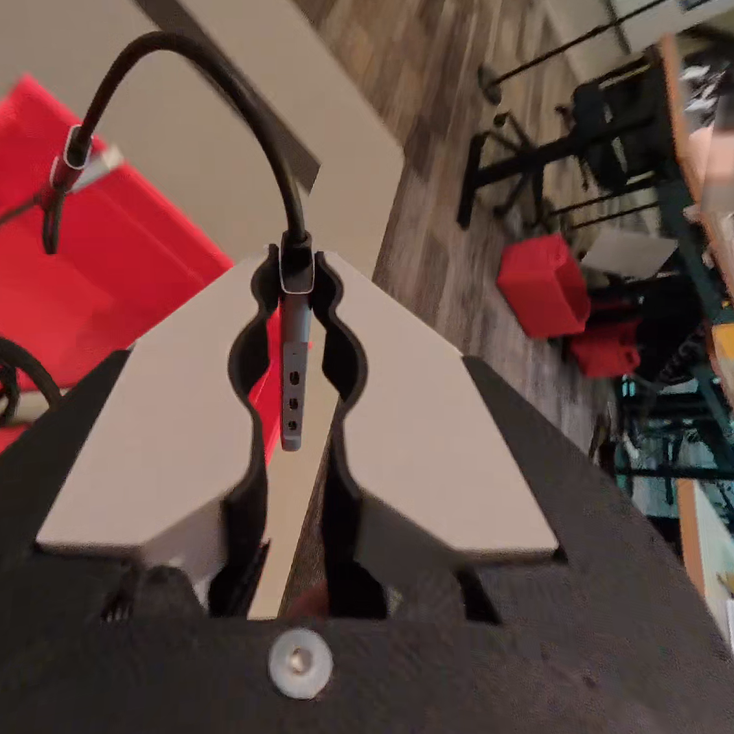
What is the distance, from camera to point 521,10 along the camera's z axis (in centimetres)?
361.4

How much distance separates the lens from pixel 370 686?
0.173 ft

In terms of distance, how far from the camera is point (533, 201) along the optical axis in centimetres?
318.6

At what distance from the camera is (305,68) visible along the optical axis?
52.2 cm

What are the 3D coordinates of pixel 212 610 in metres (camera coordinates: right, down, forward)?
(-0.090, 0.132, 0.304)

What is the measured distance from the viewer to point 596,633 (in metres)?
0.06

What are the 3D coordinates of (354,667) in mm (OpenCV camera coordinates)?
(-2, 28, 54)

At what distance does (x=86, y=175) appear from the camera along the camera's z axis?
0.731 feet

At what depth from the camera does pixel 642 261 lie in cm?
318.1

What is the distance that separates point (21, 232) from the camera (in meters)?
0.28

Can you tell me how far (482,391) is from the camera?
92 mm
